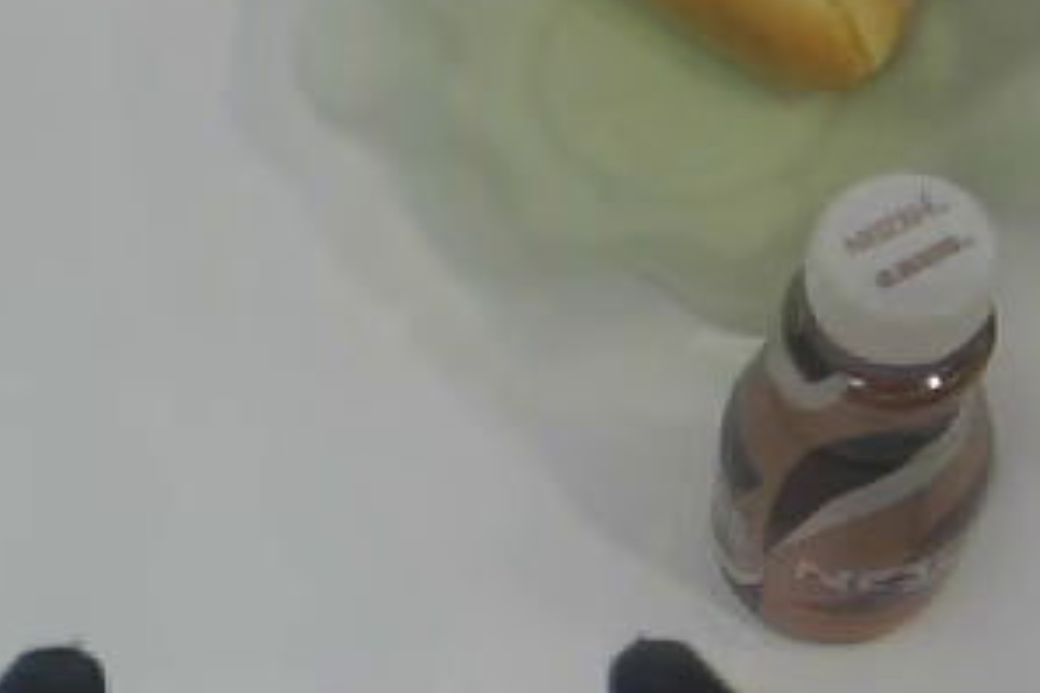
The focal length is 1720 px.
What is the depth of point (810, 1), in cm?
45.6
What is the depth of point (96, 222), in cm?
52.5
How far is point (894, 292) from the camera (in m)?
0.296
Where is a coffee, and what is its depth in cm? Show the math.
Pixel: (856, 425)
Edges: (725, 403), (987, 411)
Size in pixels = √((987 − 725)² + (411 − 403)²) = 262 px
Real size ≈ 5.3 cm
Depth = focal length × real size / size in pixels = 1720 × 5.3 / 262 = 34.8 cm
